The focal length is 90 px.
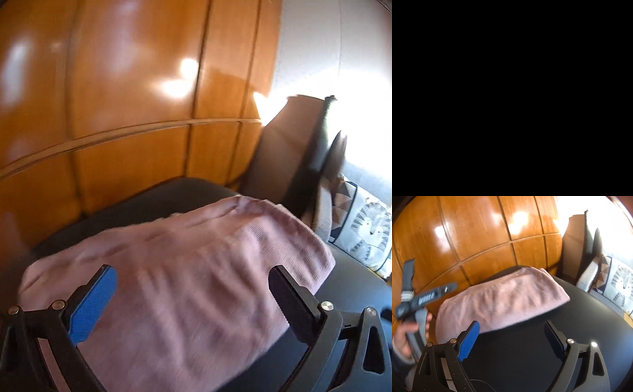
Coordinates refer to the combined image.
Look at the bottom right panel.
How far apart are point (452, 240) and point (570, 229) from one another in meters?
1.177

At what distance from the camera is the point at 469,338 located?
8.2 cm

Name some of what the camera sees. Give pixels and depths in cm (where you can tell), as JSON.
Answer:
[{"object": "folded dusty-pink knitted garment", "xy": [500, 300], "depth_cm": 27.8}, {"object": "tiger-print cushion", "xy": [621, 286]}, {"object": "round matte-black table", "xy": [580, 316], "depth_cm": 24.3}]

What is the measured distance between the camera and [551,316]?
0.930 feet

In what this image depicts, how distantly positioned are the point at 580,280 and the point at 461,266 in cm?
70.7

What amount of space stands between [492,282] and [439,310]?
11.19 inches

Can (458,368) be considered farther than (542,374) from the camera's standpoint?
No

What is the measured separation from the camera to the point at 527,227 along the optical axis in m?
0.598

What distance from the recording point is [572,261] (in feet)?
2.959

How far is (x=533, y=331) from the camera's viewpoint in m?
0.261

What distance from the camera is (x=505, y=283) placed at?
35.0cm

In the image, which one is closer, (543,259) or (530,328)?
(530,328)

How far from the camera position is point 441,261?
414mm

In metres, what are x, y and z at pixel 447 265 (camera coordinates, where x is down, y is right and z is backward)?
(-0.193, -0.393, -0.449)

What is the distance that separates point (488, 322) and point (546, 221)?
1017 mm

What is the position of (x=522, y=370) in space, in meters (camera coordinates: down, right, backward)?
(0.186, 0.029, -0.181)

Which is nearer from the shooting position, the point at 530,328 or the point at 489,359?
the point at 489,359

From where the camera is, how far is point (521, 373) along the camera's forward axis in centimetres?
17.5
